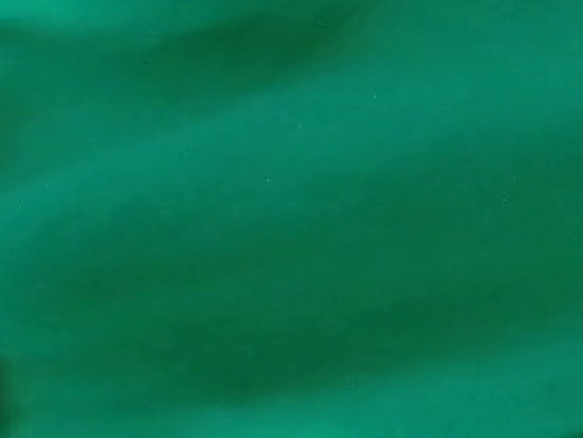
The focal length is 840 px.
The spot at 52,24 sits one hundred forty-two millimetres from the camera.
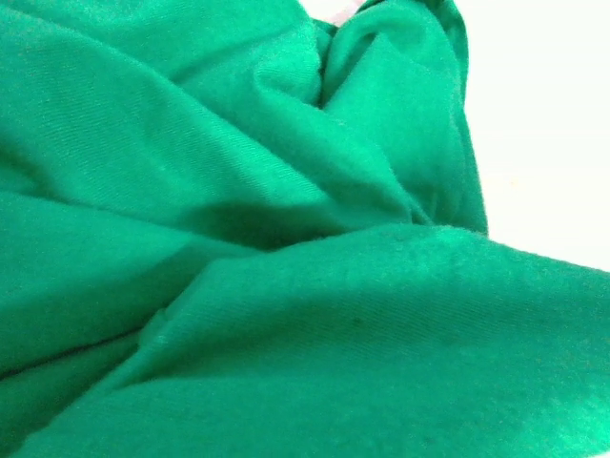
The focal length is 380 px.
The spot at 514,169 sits two hundred eighteen millimetres from the camera.
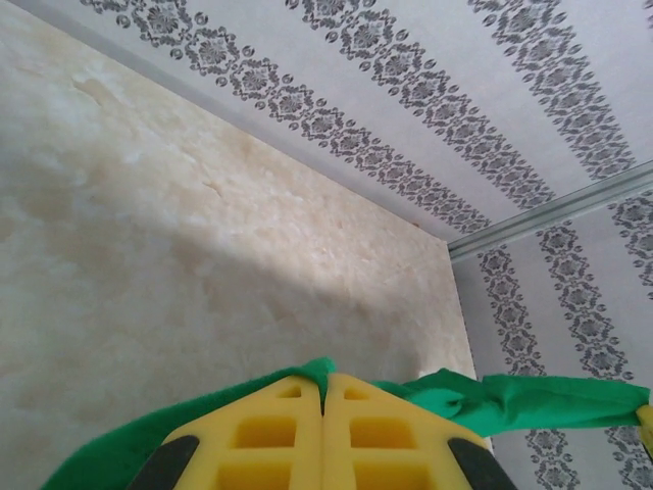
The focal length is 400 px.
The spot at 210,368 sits three hundred ninety-three millimetres from the camera.
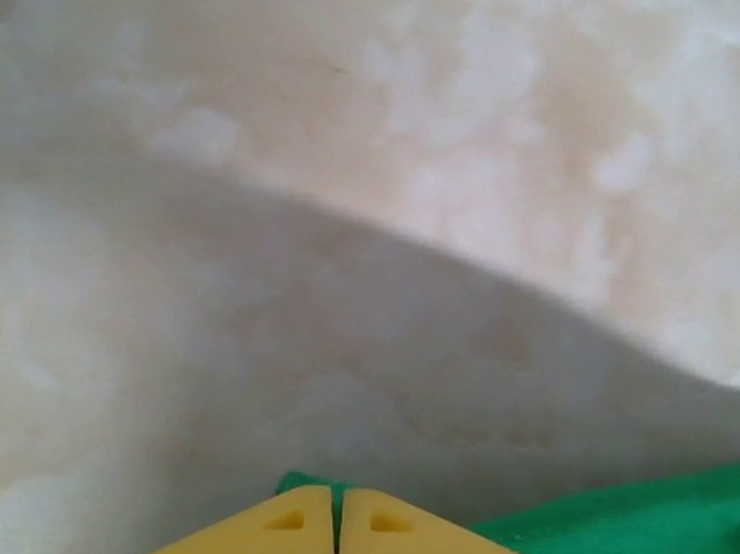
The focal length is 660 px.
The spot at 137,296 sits one hundred forty-nine millimetres from the camera.
